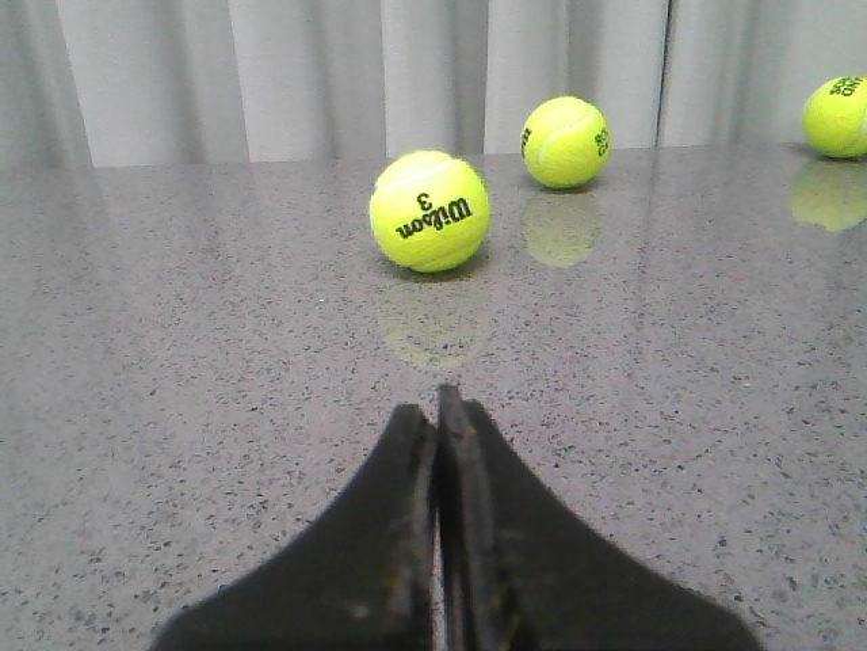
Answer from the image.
To grasp the ball near (428, 202), what opening width is needed?

0.067 m

From where this photo was taken, how far away is the ball near (428, 202)?

0.358 m

